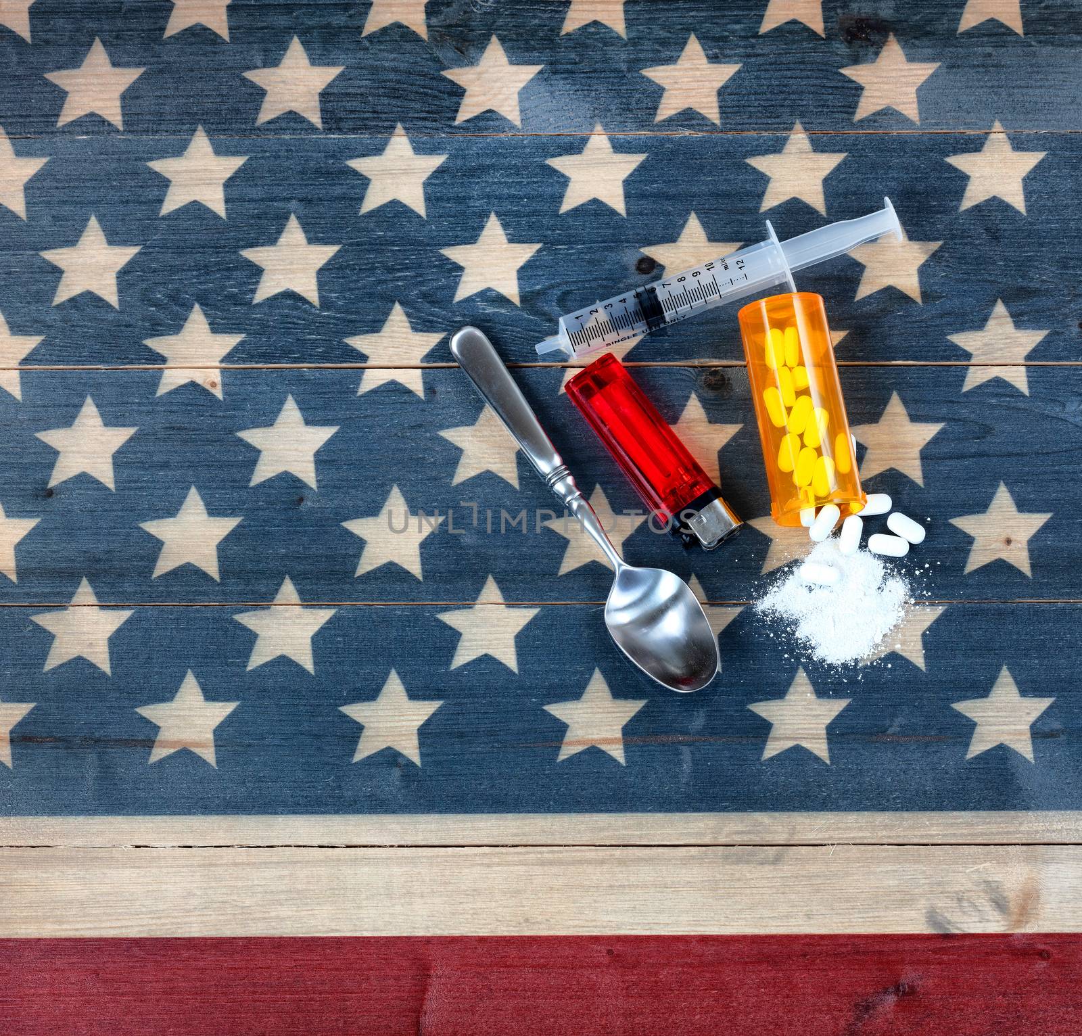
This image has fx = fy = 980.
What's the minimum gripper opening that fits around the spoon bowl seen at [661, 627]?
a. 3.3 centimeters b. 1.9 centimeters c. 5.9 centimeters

a

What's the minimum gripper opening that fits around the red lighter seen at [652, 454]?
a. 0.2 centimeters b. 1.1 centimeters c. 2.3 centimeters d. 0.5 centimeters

c

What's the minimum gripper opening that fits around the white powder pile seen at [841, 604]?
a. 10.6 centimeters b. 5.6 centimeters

b

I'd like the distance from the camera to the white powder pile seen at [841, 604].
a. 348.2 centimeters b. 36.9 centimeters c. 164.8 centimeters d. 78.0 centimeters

b

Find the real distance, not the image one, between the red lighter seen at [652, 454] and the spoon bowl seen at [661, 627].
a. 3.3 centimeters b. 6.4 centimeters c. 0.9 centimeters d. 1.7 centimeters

b

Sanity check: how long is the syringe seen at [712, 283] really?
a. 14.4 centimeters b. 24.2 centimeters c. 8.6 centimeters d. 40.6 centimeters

a

